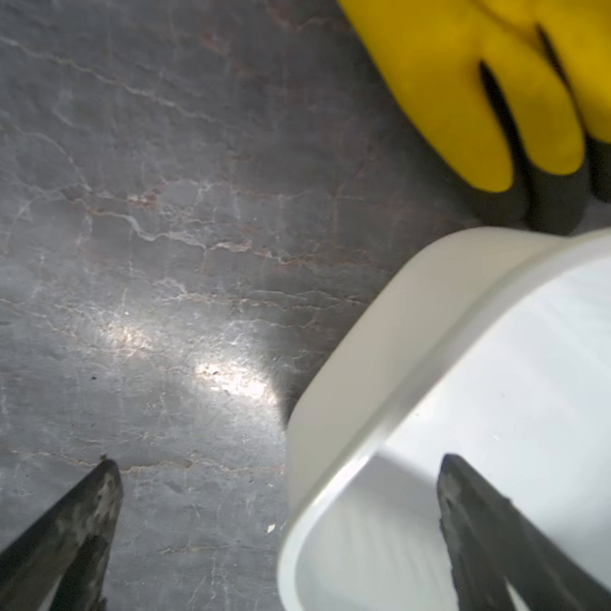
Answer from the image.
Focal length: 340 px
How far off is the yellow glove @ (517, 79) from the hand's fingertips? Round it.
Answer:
About 0.13 m.
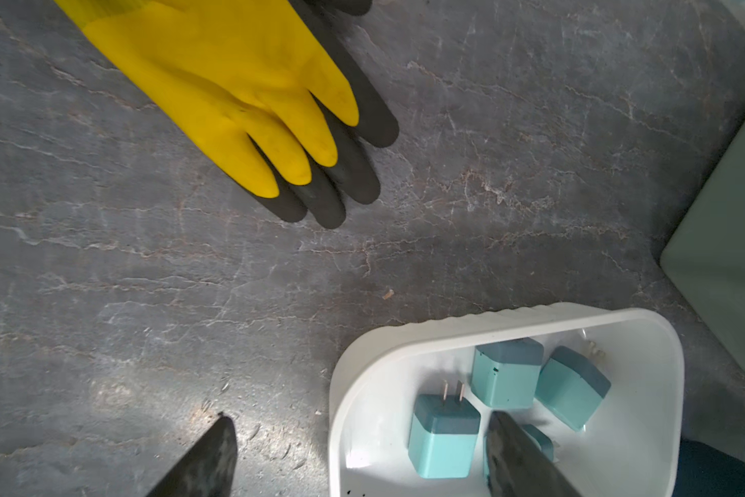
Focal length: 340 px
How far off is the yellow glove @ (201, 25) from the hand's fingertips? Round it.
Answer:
About 0.19 m.
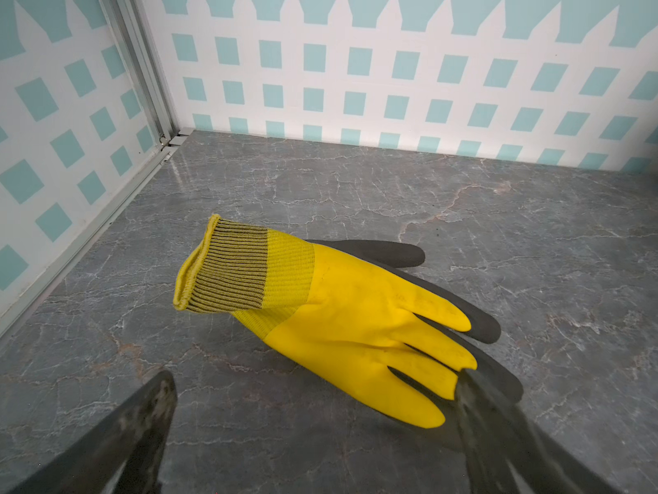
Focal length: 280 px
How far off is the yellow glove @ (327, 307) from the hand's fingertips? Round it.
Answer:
About 0.09 m.
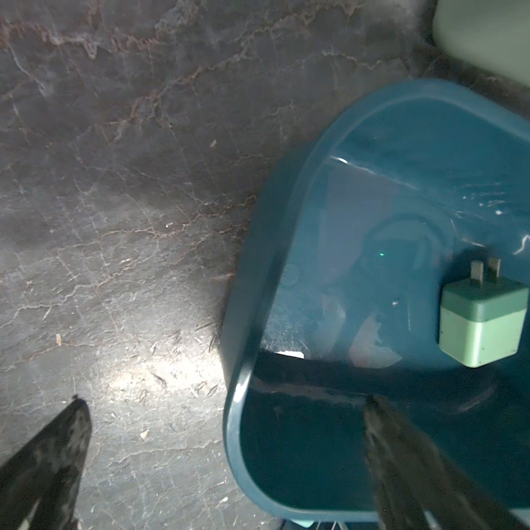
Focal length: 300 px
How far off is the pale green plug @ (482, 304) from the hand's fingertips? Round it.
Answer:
About 0.18 m.
